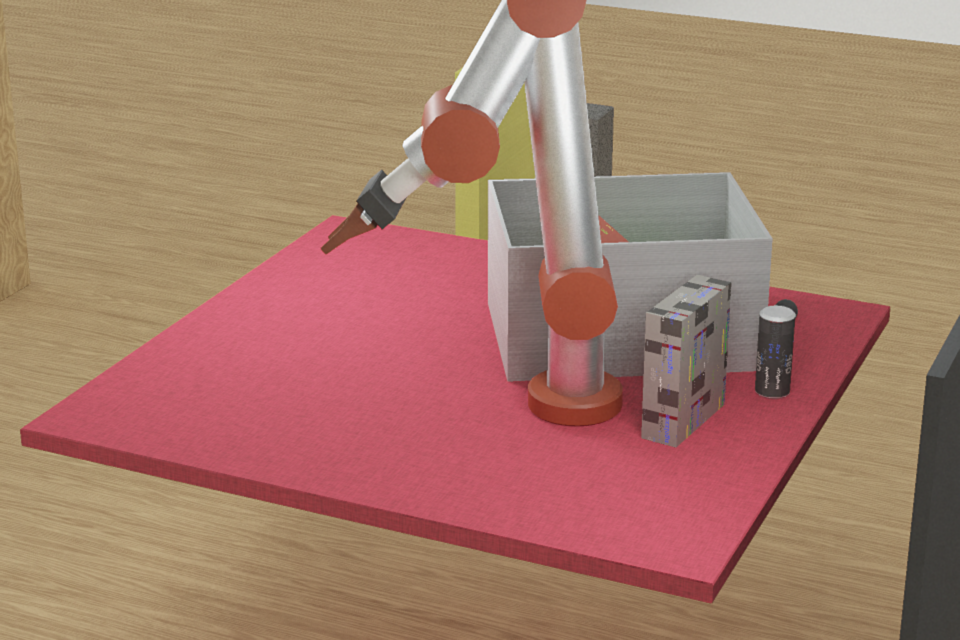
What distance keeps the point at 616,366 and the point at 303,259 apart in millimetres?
711

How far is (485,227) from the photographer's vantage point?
4.807 m

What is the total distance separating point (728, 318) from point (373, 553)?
4.138 feet

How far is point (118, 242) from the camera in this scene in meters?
5.396

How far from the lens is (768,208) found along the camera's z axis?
18.509 ft

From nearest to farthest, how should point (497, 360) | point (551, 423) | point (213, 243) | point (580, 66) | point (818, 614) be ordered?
point (580, 66) < point (551, 423) < point (497, 360) < point (818, 614) < point (213, 243)

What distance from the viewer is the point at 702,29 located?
7436 millimetres

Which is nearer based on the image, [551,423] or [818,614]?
[551,423]

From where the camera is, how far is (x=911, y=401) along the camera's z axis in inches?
176.24

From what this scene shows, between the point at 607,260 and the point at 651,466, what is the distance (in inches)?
12.97

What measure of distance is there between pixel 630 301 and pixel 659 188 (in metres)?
0.318

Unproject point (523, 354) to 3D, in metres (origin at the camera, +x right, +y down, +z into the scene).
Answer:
(0.066, 0.053, 2.950)

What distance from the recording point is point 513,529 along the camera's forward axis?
255.3 centimetres

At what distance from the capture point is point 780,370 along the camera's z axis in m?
2.885

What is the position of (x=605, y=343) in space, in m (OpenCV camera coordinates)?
(0.192, 0.036, 2.956)

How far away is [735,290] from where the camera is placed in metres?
2.940

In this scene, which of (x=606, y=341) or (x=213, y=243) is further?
(x=213, y=243)
